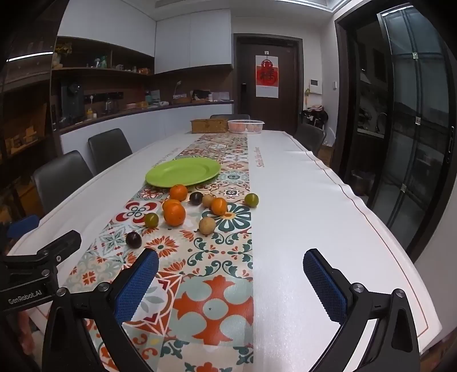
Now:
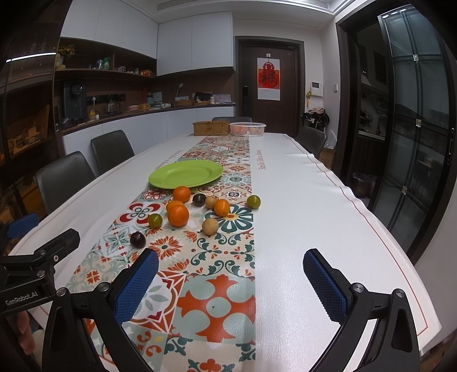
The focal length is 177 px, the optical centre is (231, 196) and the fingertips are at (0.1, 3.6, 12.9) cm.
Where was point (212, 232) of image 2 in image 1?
[209, 231]
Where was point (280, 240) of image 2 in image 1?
[279, 240]
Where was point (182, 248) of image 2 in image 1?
[179, 248]
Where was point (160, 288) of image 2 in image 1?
[156, 289]
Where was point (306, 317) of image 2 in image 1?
[305, 319]
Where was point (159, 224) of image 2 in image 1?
[156, 223]
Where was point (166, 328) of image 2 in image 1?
[162, 331]
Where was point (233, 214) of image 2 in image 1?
[230, 213]
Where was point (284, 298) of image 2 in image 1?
[282, 299]
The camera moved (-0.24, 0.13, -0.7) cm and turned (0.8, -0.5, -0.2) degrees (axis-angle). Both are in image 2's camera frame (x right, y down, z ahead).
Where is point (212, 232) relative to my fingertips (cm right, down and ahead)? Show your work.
Same point in image 1: (209, 231)
Lens distortion: small
With the camera's turn undone = (209, 231) rotated by (-0.8, 0.5, 0.2) degrees = (210, 233)
Disparity in x = 210 − 212 = -2 px, too small to triangulate
Depth by eye ≈ 28.2 cm
Right of the camera = (x − centre x) × depth ÷ focal length = (212 − 231) × 28.2 ÷ 177 = -3.0 cm
Down from the camera = (y − centre y) × depth ÷ focal length = (232 − 196) × 28.2 ÷ 177 = 5.7 cm
Offset = (right, down, depth) − fingertips = (-3.0, 5.7, 28.2) − (0.1, 3.6, 12.9) = (-3.1, 2.1, 15.3) cm
If I closed now, would that point be between the fingertips? no
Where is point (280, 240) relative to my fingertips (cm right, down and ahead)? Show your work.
Same point in image 1: (279, 240)
Lens distortion: small
With the camera's turn undone = (279, 240) rotated by (-0.8, 0.5, 0.2) degrees = (281, 243)
Disparity in y = 243 − 240 = 3 px, too small to triangulate
Depth by eye ≈ 27.3 cm
Right of the camera ≈ 8.1 cm
Down from the camera ≈ 7.1 cm
Offset = (right, down, depth) − fingertips = (8.1, 7.1, 27.3) − (0.1, 3.6, 12.9) = (8.0, 3.5, 14.4) cm
If I closed now, would that point be between the fingertips? no
